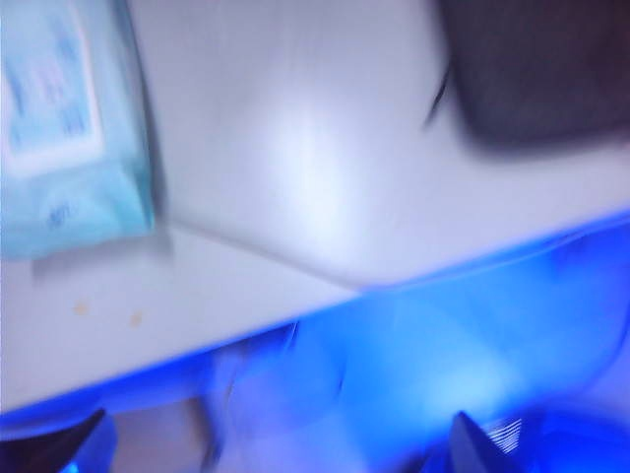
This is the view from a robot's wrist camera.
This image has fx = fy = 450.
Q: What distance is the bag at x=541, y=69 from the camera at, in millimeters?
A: 317 mm
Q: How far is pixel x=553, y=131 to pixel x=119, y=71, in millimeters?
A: 315 mm
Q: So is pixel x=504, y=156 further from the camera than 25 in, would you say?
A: No
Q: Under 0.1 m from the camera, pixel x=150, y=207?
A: No
